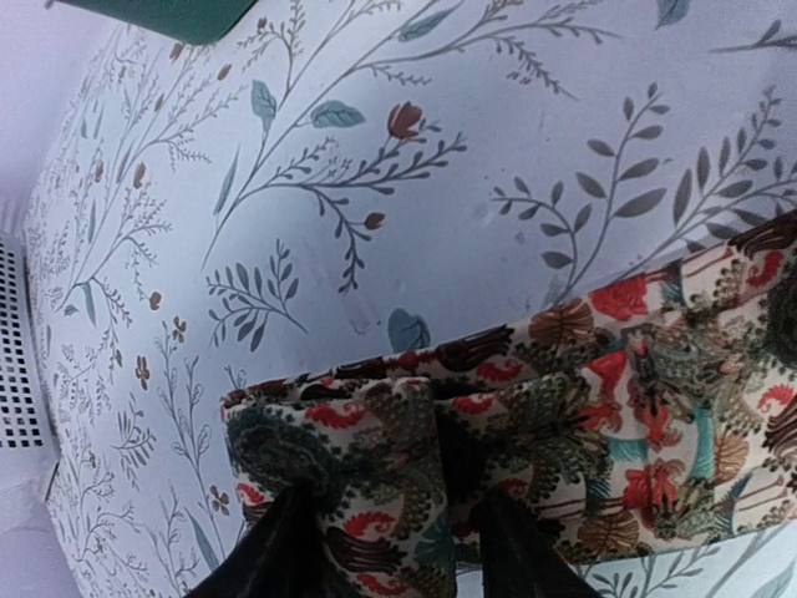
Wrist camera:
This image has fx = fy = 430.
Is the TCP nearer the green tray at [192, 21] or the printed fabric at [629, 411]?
The printed fabric.
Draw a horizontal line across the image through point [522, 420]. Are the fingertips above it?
No.
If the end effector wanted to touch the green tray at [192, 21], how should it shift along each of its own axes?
3.5 inches to the left / 5.2 inches up / 4.8 inches forward.
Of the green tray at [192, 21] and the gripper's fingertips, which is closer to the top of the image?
The green tray at [192, 21].
